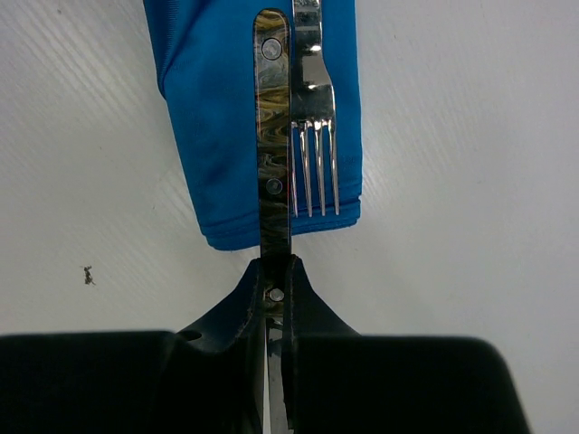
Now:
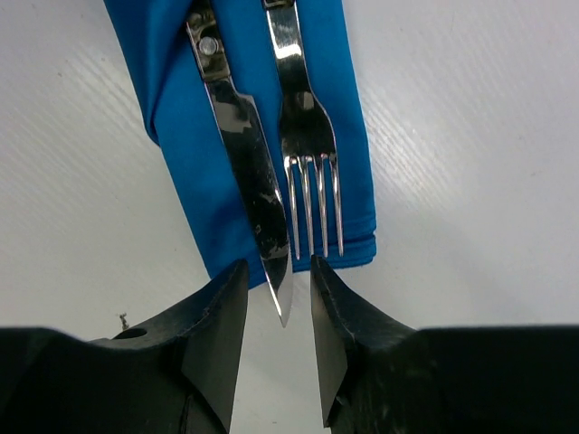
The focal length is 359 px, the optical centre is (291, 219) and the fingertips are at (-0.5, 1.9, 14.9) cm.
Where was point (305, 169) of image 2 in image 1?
[305, 134]
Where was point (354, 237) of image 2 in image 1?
[345, 199]
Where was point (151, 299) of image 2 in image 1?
[119, 253]
